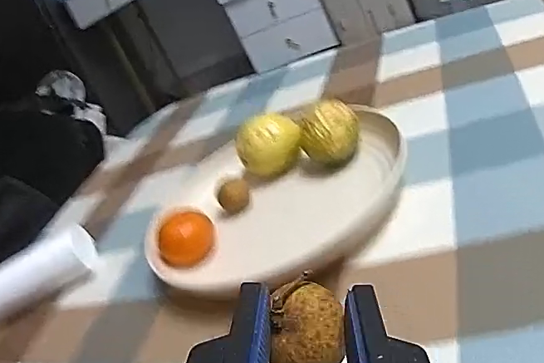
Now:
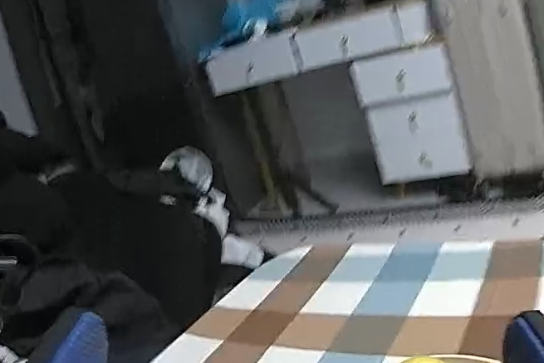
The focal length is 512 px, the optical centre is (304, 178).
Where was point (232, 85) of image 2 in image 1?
[94, 17]
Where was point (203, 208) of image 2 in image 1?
[79, 113]
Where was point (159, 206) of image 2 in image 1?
[38, 116]
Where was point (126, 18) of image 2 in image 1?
out of view
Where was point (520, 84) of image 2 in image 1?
out of view
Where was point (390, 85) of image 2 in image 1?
out of view
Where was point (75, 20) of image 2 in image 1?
out of view
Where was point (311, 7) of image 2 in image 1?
out of view
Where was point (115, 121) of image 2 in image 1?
out of view
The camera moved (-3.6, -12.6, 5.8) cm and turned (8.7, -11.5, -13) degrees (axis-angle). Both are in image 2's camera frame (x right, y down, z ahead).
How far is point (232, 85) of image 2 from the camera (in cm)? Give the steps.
Same point in image 1: (94, 17)
Lens distortion: too large to triangulate
Estimated depth ~ 250.8 cm
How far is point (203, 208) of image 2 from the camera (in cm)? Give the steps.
Same point in image 1: (79, 113)
Lens distortion: too large to triangulate
Estimated depth ~ 111.2 cm
